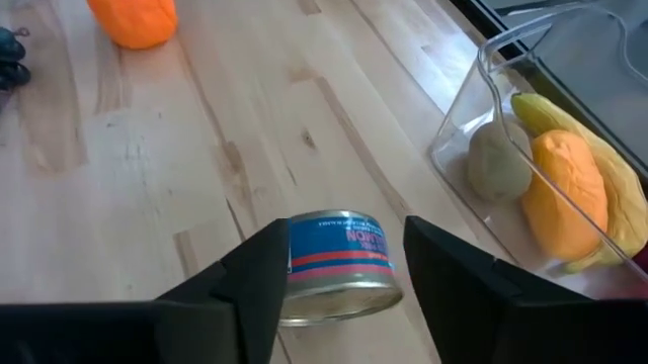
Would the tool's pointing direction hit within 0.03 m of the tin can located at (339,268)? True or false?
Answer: False.
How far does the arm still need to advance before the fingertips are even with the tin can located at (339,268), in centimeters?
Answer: Roughly 3.8 cm ahead of the tips.
